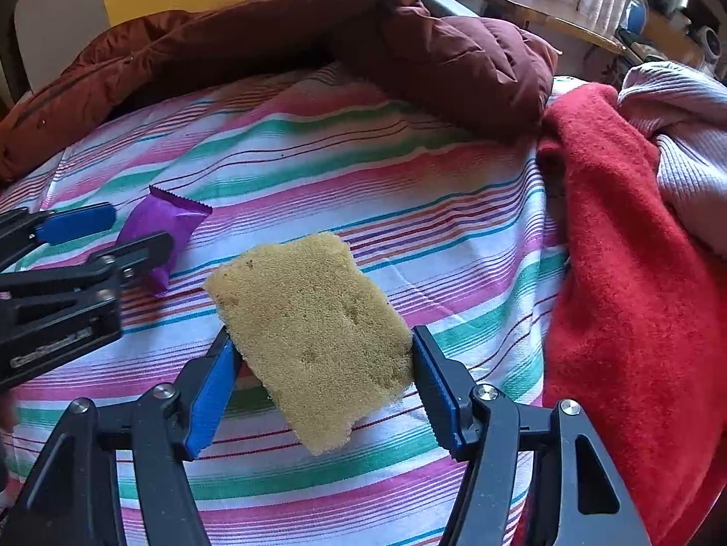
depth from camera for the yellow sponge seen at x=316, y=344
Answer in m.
0.107 meters
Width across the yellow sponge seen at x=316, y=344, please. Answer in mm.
56 millimeters
